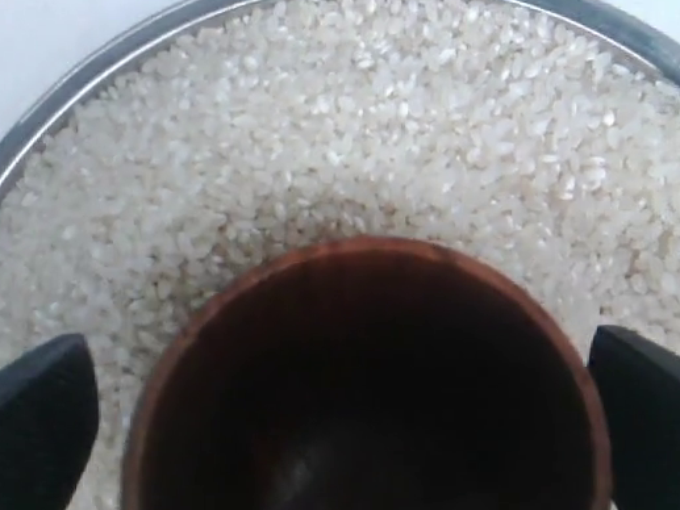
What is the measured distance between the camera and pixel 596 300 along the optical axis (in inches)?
5.85

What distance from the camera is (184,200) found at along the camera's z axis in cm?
15.3

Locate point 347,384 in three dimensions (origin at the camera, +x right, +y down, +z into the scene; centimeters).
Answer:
(0.2, 2.8, 13.9)

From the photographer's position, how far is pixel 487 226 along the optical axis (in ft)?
0.489

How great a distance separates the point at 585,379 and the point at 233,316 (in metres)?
0.057

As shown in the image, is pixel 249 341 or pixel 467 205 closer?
pixel 249 341

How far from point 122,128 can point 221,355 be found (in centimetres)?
7.8

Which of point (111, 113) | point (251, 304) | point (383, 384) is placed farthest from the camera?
point (111, 113)

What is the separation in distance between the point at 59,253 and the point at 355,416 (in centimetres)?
8.1

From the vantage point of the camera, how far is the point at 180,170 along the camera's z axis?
0.507ft

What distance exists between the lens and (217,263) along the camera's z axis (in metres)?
0.151

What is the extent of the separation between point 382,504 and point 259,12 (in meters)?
0.123

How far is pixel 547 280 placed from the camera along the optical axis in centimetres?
14.8

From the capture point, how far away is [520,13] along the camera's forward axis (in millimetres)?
157

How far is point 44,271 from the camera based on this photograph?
0.158 meters

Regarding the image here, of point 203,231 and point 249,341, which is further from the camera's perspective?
point 203,231

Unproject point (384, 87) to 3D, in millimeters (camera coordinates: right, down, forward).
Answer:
(11, -41, 157)

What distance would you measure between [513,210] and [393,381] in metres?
0.048

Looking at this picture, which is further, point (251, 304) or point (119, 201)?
point (119, 201)

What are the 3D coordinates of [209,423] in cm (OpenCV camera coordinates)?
(-2.3, 3.0, 11.7)

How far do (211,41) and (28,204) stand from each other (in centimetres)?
6.4

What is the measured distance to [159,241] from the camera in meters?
0.152

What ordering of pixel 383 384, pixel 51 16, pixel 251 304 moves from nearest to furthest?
1. pixel 251 304
2. pixel 383 384
3. pixel 51 16
